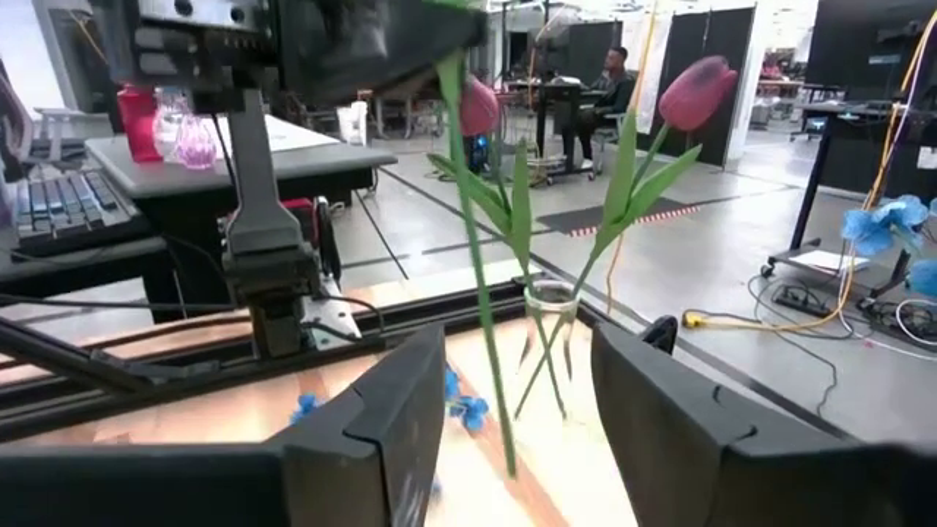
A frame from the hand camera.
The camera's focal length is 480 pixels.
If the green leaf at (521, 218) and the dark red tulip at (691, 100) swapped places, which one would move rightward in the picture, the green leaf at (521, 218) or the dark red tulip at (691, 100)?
the green leaf
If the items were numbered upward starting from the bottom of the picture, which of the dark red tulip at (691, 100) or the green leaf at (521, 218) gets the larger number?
the dark red tulip
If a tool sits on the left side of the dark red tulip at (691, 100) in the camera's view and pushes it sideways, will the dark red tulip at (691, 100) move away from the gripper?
yes
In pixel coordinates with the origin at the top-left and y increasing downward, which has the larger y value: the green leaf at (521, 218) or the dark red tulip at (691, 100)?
the green leaf
